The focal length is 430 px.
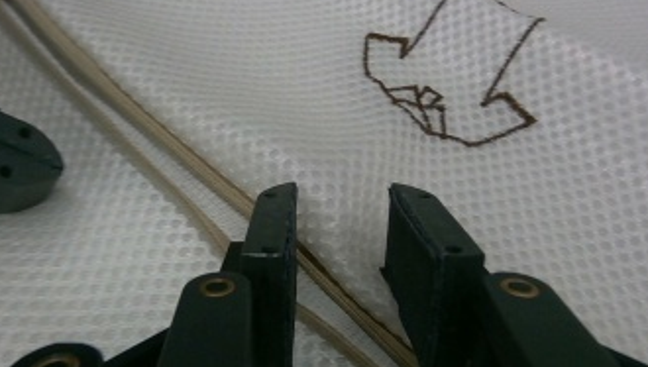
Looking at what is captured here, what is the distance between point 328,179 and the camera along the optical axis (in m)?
0.10

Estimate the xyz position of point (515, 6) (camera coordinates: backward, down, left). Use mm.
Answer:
(-168, -68, -73)

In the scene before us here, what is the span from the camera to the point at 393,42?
151 mm

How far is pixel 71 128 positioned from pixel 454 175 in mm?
106

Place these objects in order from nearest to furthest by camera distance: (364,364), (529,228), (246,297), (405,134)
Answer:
(246,297)
(364,364)
(529,228)
(405,134)

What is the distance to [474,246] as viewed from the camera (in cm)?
7.3

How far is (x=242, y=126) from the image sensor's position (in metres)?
0.10

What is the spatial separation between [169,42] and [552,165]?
12.7 centimetres

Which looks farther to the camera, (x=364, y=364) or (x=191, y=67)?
(x=191, y=67)

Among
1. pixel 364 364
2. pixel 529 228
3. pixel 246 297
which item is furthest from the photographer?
pixel 529 228

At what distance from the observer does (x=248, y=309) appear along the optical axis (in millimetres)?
62

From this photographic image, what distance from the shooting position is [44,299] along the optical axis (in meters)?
0.09

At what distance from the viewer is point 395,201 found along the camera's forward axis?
90 millimetres

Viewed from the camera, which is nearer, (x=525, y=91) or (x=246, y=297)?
(x=246, y=297)

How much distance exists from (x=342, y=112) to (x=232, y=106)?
0.04 meters

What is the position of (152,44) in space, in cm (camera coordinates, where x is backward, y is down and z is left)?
(-13.8, -4.6, 5.6)

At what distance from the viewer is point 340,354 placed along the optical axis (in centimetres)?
8.5

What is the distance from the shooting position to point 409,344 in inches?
3.38

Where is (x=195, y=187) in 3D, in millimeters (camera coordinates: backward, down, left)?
(-103, 1, 31)

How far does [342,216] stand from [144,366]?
0.05 metres

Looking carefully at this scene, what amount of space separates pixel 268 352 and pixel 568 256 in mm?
74

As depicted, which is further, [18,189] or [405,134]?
[405,134]
